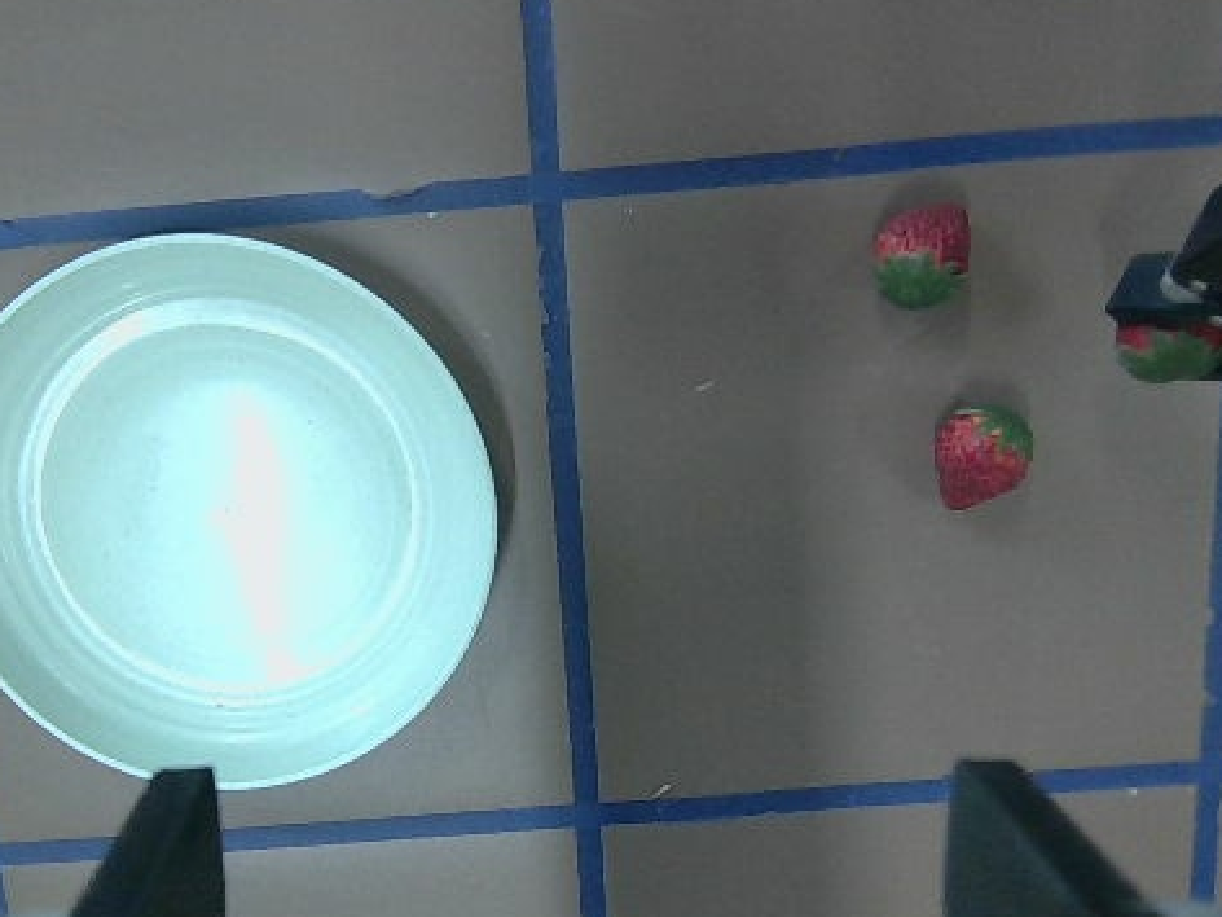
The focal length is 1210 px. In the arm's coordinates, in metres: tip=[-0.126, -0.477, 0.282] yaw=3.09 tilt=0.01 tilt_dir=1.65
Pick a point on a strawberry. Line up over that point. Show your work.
Strawberry: at (920, 242)
Going straight down, the gripper lands at: (544, 437)
Offset right in the image ≈ 0.122 m
Offset up in the image ≈ 0.066 m
Image right, in the arm's axes = (cos(yaw), sin(yaw)) = (cos(3.09), sin(3.09)) = (-0.999, 0.052)
Image up, in the arm's axes = (-sin(yaw), cos(yaw)) = (-0.052, -0.999)
Move = offset right × image right + offset up × image up = 0.122 × (-0.999, 0.052) + 0.066 × (-0.052, -0.999) = (-0.125, -0.060) m
Goal = tip + move = (-0.126, -0.477) + (-0.125, -0.060) = (-0.251, -0.537) m
Length of the move = √((-0.125)² + (-0.060)²) = 0.139 m
Already lined up (within 0.02 m)? 0.139 ≥ 0.02, so no
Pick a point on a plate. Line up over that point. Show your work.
Plate: at (211, 498)
Going straight down, the gripper lands at: (544, 437)
Offset right in the image ≈ -0.120 m
Offset up in the image ≈ -0.020 m
Image right, in the arm's axes = (cos(yaw), sin(yaw)) = (cos(3.09), sin(3.09)) = (-0.999, 0.052)
Image up, in the arm's axes = (-sin(yaw), cos(yaw)) = (-0.052, -0.999)
Move = offset right × image right + offset up × image up = -0.120 × (-0.999, 0.052) + (-0.020) × (-0.052, -0.999) = (0.121, 0.014) m
Goal = tip + move = (-0.126, -0.477) + (0.121, 0.014) = (-0.005, -0.463) m
Length of the move = √(0.121² + 0.014²) = 0.122 m
Already lined up (within 0.02 m)? 0.122 ≥ 0.02, so no
